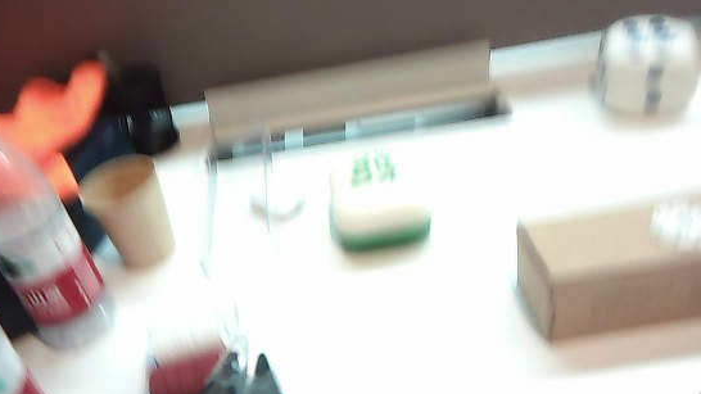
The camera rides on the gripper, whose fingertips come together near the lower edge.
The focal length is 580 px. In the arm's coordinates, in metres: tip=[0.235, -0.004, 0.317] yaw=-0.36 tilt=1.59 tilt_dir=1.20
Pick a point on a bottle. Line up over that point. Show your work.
Bottle: pixel (14, 212)
Going straight down, the gripper lands: below the image
Error right in the image ≈ -0.232 m
Error up in the image ≈ 0.285 m
Image right, in the arm's axes = (cos(yaw), sin(yaw)) = (cos(-0.36), sin(-0.36)) = (0.936, -0.352)
Image up, in the arm's axes = (-sin(yaw), cos(yaw)) = (0.352, 0.936)
Move = error right × image right + error up × image up = -0.232 × (0.936, -0.352) + 0.285 × (0.352, 0.936) = (-0.117, 0.348) m
Goal = tip + move = (0.235, -0.004) + (-0.117, 0.348) = (0.118, 0.344) m
Length of the move = √((-0.117)² + 0.348²) = 0.367 m
Already lined up (within 0.02 m)? 0.367 ≥ 0.02, so no
